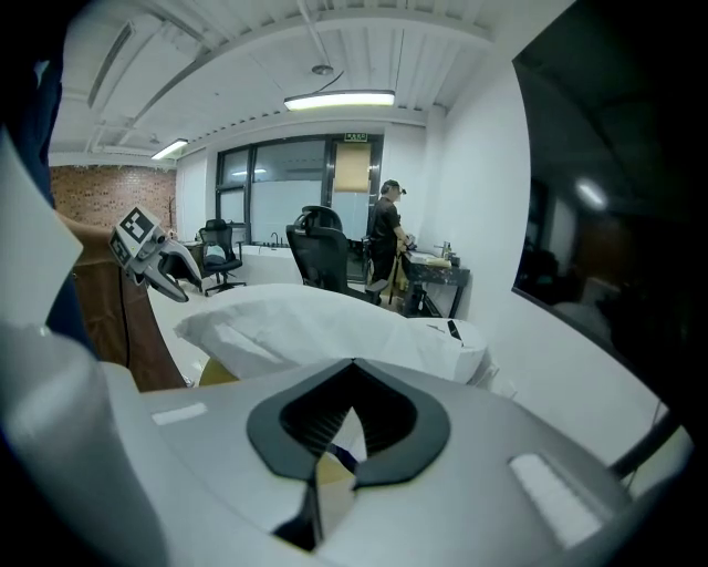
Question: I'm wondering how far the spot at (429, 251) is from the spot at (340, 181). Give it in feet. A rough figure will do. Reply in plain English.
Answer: The Euclidean distance from the spot at (340, 181) to the spot at (429, 251) measures 6 feet.

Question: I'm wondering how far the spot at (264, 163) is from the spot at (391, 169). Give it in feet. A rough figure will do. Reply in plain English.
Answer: The Euclidean distance from the spot at (391, 169) to the spot at (264, 163) measures 8 feet.

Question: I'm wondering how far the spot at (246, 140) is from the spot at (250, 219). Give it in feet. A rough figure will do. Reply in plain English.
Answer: The Euclidean distance from the spot at (250, 219) to the spot at (246, 140) measures 5 feet.

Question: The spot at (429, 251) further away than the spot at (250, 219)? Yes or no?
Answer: no

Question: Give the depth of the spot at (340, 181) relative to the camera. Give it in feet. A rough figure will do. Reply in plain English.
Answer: The scene depth at the spot at (340, 181) is 9 feet.

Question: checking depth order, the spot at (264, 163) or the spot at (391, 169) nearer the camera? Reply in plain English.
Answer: For the spot at (264, 163) versus the spot at (391, 169), closer to the camera is the spot at (391, 169).

